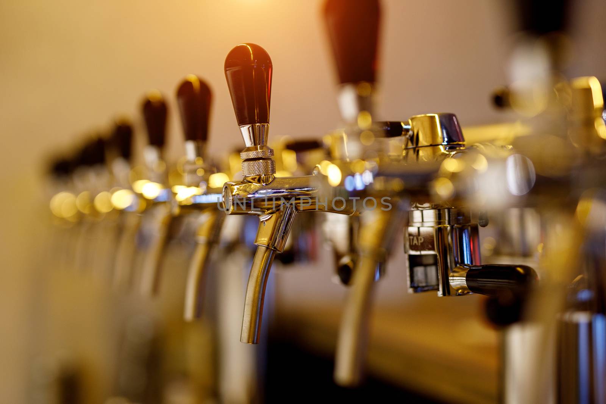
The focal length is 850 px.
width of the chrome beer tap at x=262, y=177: 9.8 centimeters
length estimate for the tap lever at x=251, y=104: 10.3 centimeters
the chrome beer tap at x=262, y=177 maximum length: 23.3 centimeters
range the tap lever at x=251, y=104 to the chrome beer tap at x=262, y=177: 5.8 centimeters
